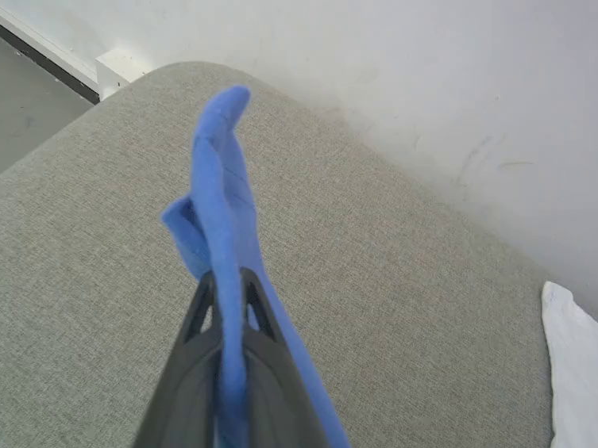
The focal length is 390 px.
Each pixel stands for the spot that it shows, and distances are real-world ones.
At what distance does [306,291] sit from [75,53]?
71.9 centimetres

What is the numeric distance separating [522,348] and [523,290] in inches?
2.55

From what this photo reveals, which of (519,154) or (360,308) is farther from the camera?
(519,154)

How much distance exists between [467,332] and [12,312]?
311 mm

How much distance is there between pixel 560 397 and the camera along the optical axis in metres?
0.305

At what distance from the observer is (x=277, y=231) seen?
29.8cm

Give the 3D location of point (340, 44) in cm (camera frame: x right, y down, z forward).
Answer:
(4.4, -19.8, 43.8)

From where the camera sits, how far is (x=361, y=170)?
1.254 feet

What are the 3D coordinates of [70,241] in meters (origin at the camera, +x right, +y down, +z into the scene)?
(-0.152, 0.012, 0.243)

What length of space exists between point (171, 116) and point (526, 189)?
14.45 inches

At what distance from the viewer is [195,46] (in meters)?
0.544

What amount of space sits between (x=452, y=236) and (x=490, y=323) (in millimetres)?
82

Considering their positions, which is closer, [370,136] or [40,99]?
[370,136]

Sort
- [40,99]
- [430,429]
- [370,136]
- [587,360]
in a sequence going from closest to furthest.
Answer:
[430,429], [587,360], [370,136], [40,99]

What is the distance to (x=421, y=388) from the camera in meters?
0.266

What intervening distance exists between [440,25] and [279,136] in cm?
18.1

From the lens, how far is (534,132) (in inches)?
15.69

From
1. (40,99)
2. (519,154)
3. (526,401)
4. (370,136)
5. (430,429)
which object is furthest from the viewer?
(40,99)

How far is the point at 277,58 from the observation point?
0.490 meters

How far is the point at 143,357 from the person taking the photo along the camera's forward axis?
21.8cm

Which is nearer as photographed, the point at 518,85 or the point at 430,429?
the point at 430,429

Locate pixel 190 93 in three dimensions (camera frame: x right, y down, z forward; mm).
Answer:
(-104, -126, 367)

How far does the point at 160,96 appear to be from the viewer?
0.356m
